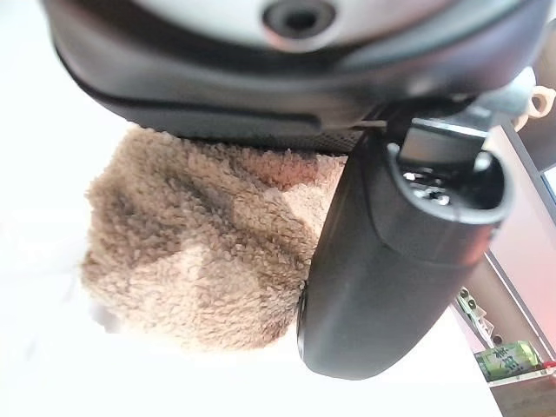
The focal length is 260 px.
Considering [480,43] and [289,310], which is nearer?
[480,43]

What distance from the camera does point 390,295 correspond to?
0.213ft

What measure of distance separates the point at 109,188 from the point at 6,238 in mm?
72

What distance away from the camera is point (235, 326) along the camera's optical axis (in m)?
0.091

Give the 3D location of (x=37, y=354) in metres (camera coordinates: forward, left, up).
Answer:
(0.096, 0.095, -0.050)

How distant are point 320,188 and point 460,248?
56mm

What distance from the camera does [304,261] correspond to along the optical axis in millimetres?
86

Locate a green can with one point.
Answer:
(508,360)

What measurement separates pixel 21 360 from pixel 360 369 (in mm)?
121

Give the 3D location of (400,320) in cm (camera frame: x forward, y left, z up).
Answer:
(7.0, -2.8, -2.6)

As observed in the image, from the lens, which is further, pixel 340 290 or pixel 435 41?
pixel 340 290

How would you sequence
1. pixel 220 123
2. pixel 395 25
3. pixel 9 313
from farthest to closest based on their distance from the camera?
pixel 9 313 > pixel 220 123 > pixel 395 25

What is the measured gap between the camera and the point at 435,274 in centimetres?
6.0

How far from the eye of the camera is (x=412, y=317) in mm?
69

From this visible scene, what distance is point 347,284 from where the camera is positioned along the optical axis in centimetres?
6.7

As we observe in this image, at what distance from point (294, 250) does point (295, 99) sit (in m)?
0.047

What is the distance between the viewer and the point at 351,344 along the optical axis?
0.078m

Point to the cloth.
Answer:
(200, 261)

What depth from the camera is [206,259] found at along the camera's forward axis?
8.6 centimetres
